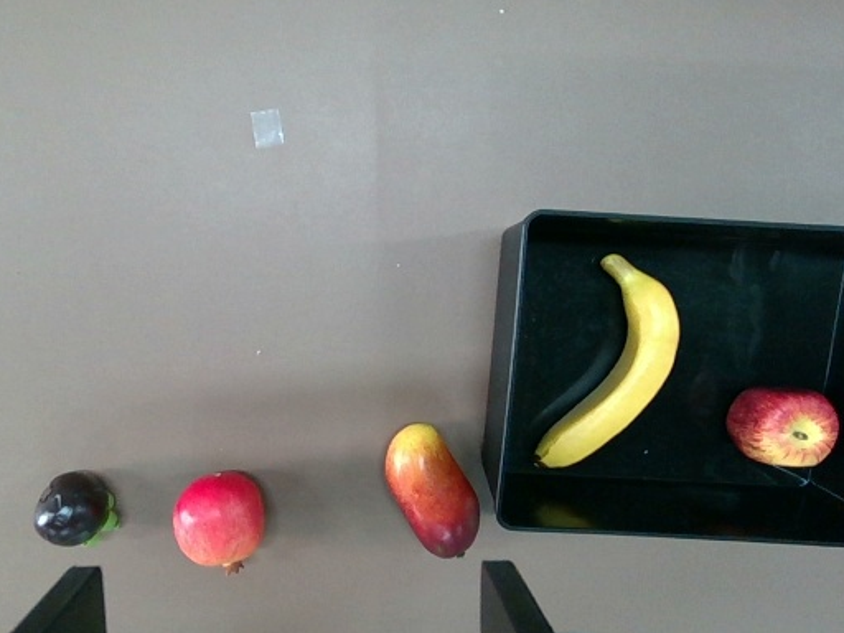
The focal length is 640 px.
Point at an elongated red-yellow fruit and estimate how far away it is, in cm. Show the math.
Position in the image: (432, 490)
Endpoints: (397, 433), (466, 549)
Size in the image = √((466 − 397)² + (549 − 433)²) = 135 px
Physical size ≈ 11.4 cm
Depth = focal length × physical size / size in the image = 640 × 11.4 / 135 = 54.0 cm
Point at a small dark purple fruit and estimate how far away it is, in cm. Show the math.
Position in the image: (75, 510)
Endpoints: (56, 477), (90, 543)
Size in the image = √((90 − 56)² + (543 − 477)²) = 74 px
Physical size ≈ 6.4 cm
Depth = focal length × physical size / size in the image = 640 × 6.4 / 74 = 55.4 cm
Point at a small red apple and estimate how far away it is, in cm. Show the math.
Position in the image: (785, 427)
Endpoints: (780, 467), (784, 390)
Size in the image = √((784 − 780)² + (467 − 390)²) = 77 px
Physical size ≈ 6.3 cm
Depth = focal length × physical size / size in the image = 640 × 6.3 / 77 = 52.4 cm
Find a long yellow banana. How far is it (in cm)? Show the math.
Position in the image: (622, 365)
Endpoints: (587, 457), (650, 276)
Size in the image = √((650 − 587)² + (457 − 276)²) = 192 px
Physical size ≈ 15.9 cm
Depth = focal length × physical size / size in the image = 640 × 15.9 / 192 = 53.0 cm
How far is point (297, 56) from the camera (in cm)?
52.8
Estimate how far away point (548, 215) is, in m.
0.45
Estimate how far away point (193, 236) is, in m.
0.55
